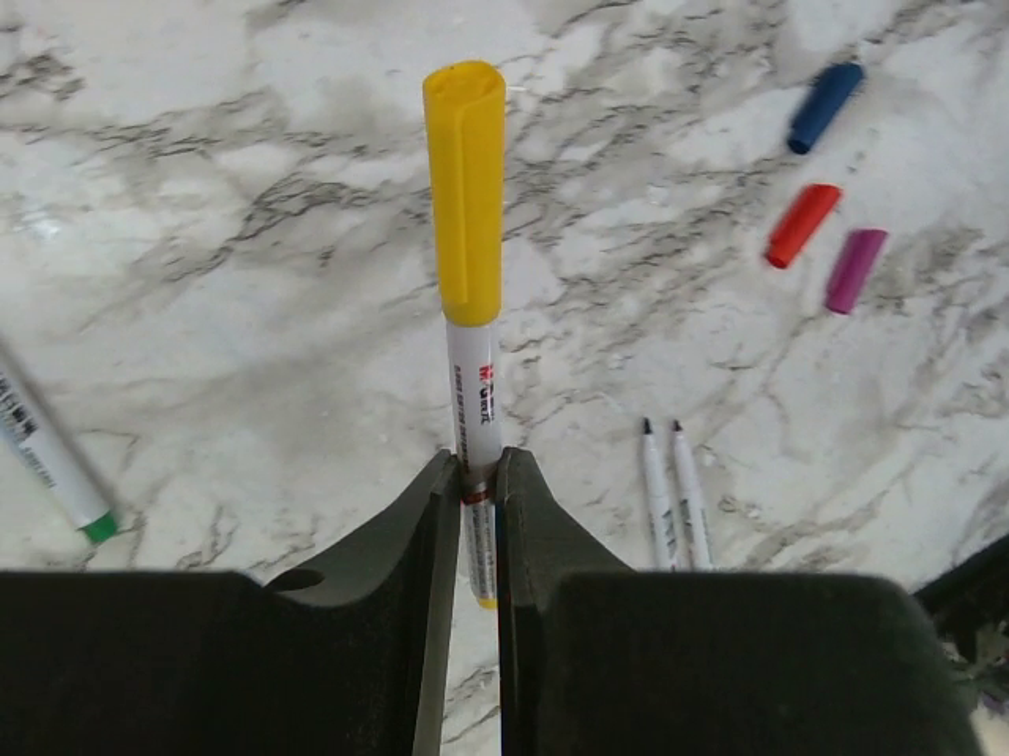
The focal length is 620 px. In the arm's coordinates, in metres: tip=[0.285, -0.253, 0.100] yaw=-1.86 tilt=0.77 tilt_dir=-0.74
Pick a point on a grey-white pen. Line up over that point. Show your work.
Grey-white pen: at (481, 396)
Spot straight below the gripper: (398, 396)
Gap right in the picture ≈ -0.007 m (as if seen from straight overhead; perspective puts the point's pixel right of the landing spot)
Gap up in the picture ≈ 0.021 m
Picture right, in the arm's axes = (cos(yaw), sin(yaw)) = (cos(-1.86), sin(-1.86)) = (-0.285, -0.958)
Picture up, in the arm's axes = (-sin(yaw), cos(yaw)) = (0.958, -0.285)
Move = gap right · picture right + gap up · picture up = -0.007 · (-0.285, -0.958) + 0.021 · (0.958, -0.285) = (0.022, 0.001) m
Target = tip + move = (0.285, -0.253) + (0.022, 0.001) = (0.307, -0.252) m
Length of the move = √(0.022² + 0.001²) = 0.022 m
Lined up before moving (within 0.02 m)? 0.022 ≥ 0.02, so no
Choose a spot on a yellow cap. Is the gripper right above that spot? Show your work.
Yellow cap: at (465, 189)
Spot straight below the gripper: (398, 396)
Gap right in the picture ≈ -0.017 m (as if seen from straight overhead; perspective puts the point's pixel right of the landing spot)
Gap up in the picture ≈ 0.058 m
Picture right, in the arm's axes = (cos(yaw), sin(yaw)) = (cos(-1.86), sin(-1.86)) = (-0.285, -0.958)
Picture up, in the arm's axes = (-sin(yaw), cos(yaw)) = (0.958, -0.285)
Move = gap right · picture right + gap up · picture up = -0.017 · (-0.285, -0.958) + 0.058 · (0.958, -0.285) = (0.060, 0.000) m
Target = tip + move = (0.285, -0.253) + (0.060, 0.000) = (0.345, -0.253) m
Length of the move = √(0.060² + 0.000²) = 0.060 m
Lined up (within 0.02 m)? 0.060 ≥ 0.02, so no
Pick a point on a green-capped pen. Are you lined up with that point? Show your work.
Green-capped pen: at (51, 463)
Spot straight below the gripper: (398, 396)
Gap right in the picture ≈ -0.106 m
Gap up in the picture ≈ -0.010 m
Picture right, in the arm's axes = (cos(yaw), sin(yaw)) = (cos(-1.86), sin(-1.86)) = (-0.285, -0.958)
Picture up, in the arm's axes = (-sin(yaw), cos(yaw)) = (0.958, -0.285)
Move = gap right · picture right + gap up · picture up = -0.106 · (-0.285, -0.958) + (-0.010) · (0.958, -0.285) = (0.021, 0.104) m
Target = tip + move = (0.285, -0.253) + (0.021, 0.104) = (0.306, -0.149) m
Length of the move = √(0.021² + 0.104²) = 0.106 m
Lined up (within 0.02 m)? 0.106 ≥ 0.02, so no
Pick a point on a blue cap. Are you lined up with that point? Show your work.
Blue cap: at (823, 106)
Spot straight below the gripper: (398, 396)
Gap right in the picture ≈ 0.179 m
Gap up in the picture ≈ 0.112 m
Picture right, in the arm's axes = (cos(yaw), sin(yaw)) = (cos(-1.86), sin(-1.86)) = (-0.285, -0.958)
Picture up, in the arm's axes = (-sin(yaw), cos(yaw)) = (0.958, -0.285)
Move = gap right · picture right + gap up · picture up = 0.179 · (-0.285, -0.958) + 0.112 · (0.958, -0.285) = (0.056, -0.203) m
Target = tip + move = (0.285, -0.253) + (0.056, -0.203) = (0.341, -0.456) m
Length of the move = √(0.056² + (-0.203)²) = 0.211 m
Lined up (within 0.02 m)? 0.211 ≥ 0.02, so no
